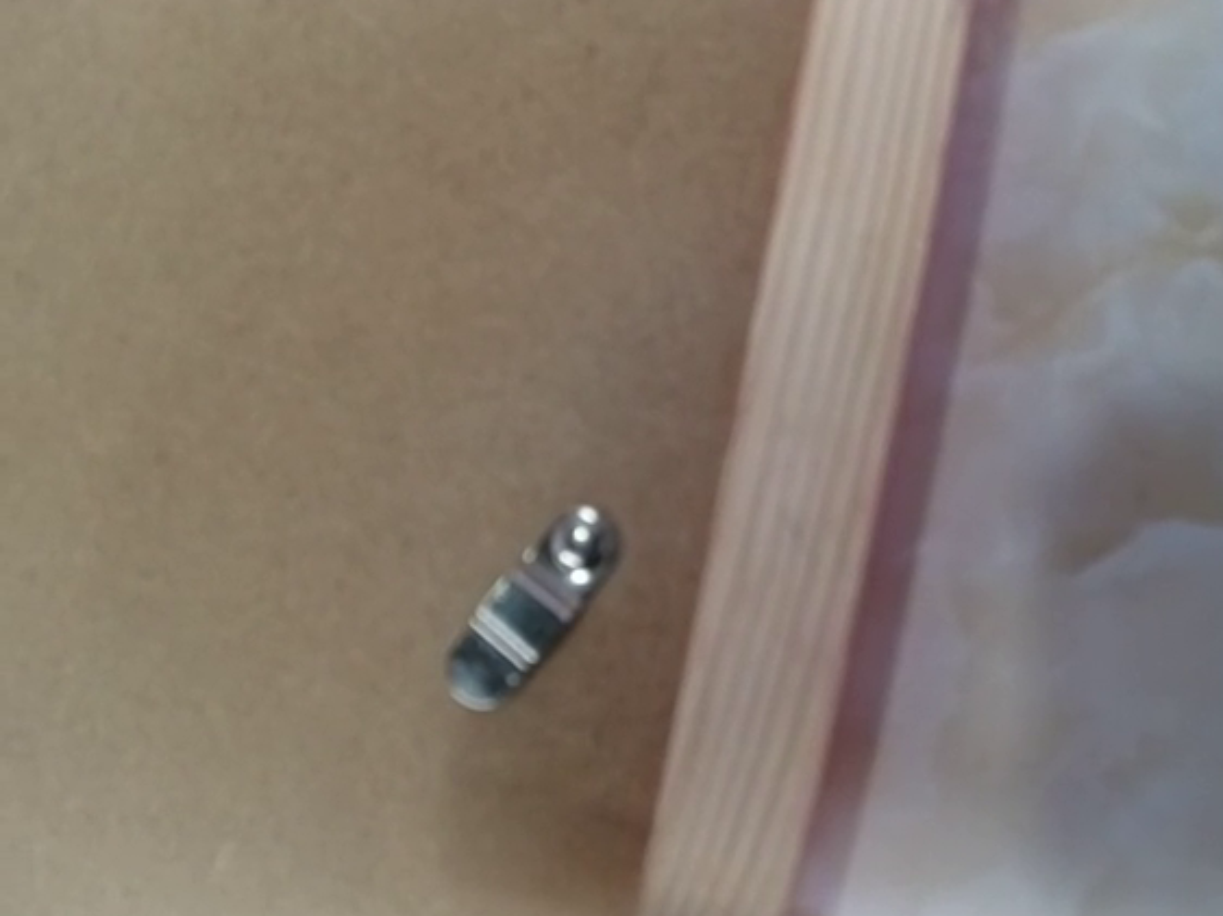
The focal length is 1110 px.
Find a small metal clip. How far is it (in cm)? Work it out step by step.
Position in the image: (534, 605)
Endpoints: (455, 699), (608, 518)
Size in pixels = sqrt((608 - 455)^2 + (699 - 518)^2) = 237 px
True size ≈ 2.7 cm
Distance = focal length * true size / size in pixels = 1110 * 2.7 / 237 = 12.6 cm
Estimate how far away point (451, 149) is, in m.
0.12
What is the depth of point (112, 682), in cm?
13.0
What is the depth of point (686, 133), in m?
0.12
